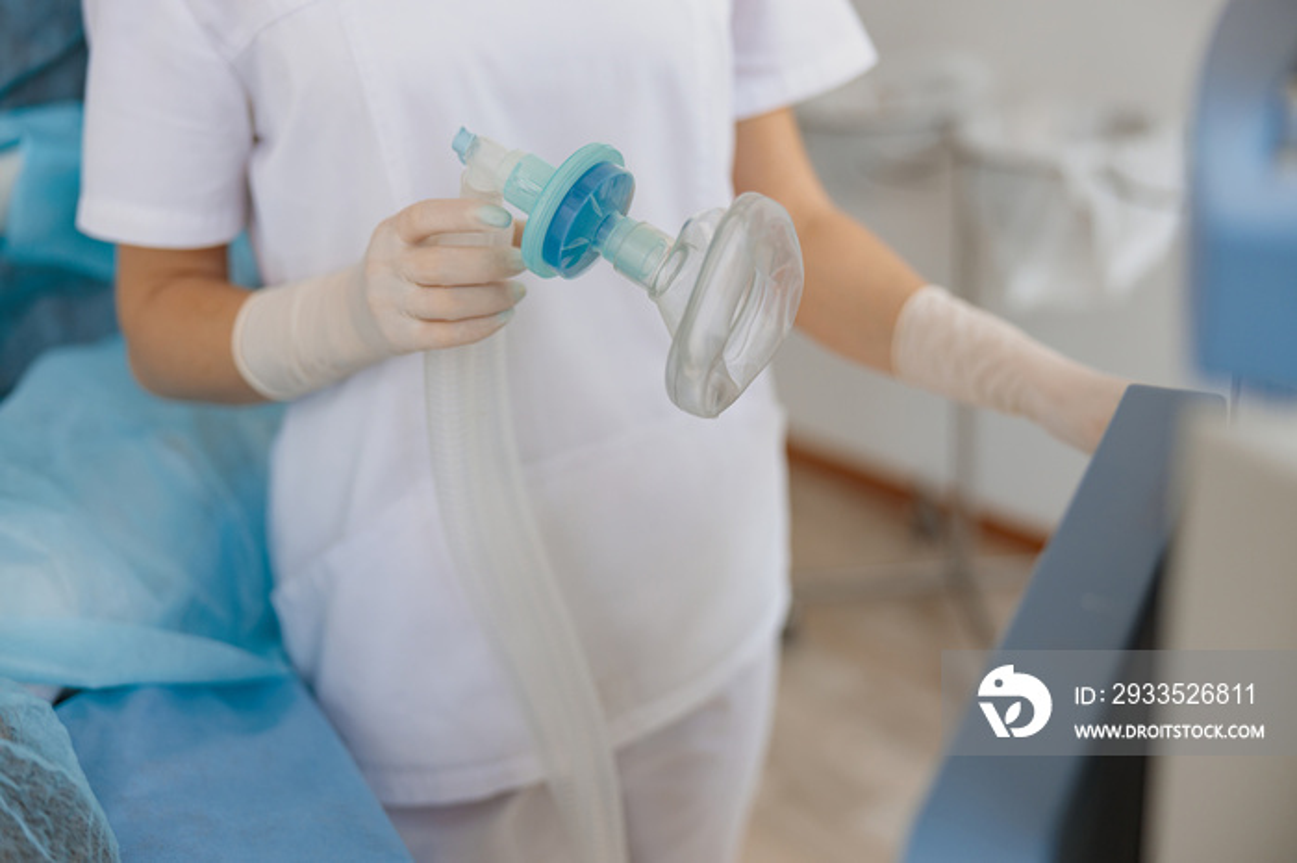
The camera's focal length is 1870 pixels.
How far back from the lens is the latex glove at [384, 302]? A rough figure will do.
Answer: roughly 40 inches
